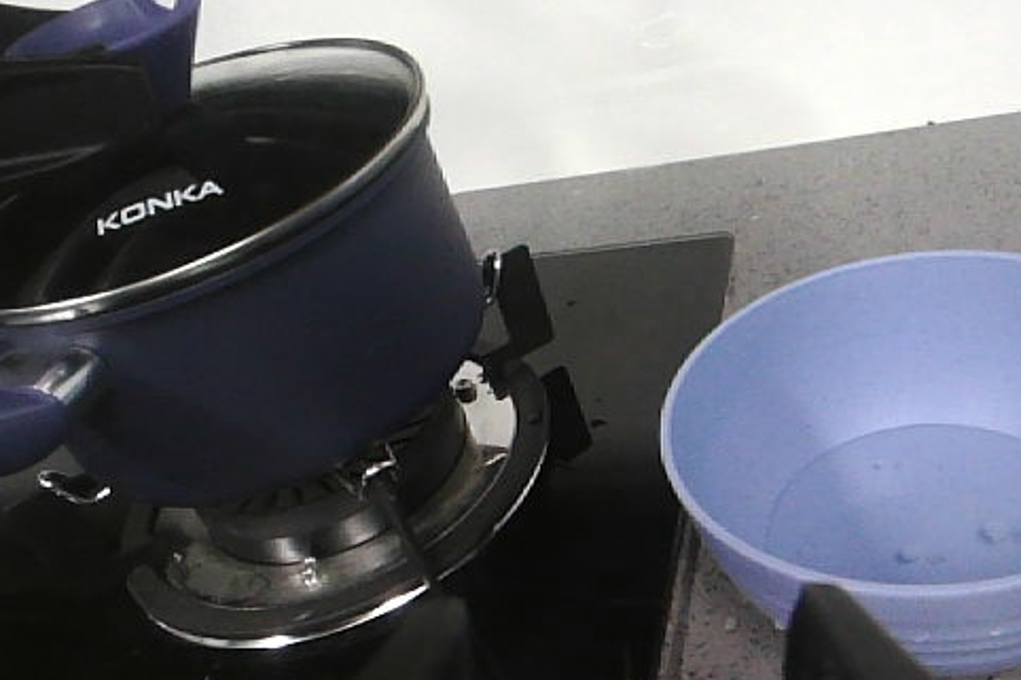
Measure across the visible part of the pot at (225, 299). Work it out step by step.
Actual size ≈ 11.6 cm
Opposite edges: (143, 136), (251, 493)
Size in the image = √((251 − 143)² + (493 − 136)²) = 373 px
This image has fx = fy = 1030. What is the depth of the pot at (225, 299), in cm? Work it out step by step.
Distance = focal length × actual size / size in the image = 1030 × 11.6 / 373 = 32.0 cm
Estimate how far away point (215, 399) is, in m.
0.311
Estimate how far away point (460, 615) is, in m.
0.106
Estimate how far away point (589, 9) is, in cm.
57.2
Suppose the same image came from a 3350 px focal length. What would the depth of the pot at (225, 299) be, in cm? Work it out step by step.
Distance = focal length × actual size / size in the image = 3350 × 11.6 / 373 = 104.2 cm
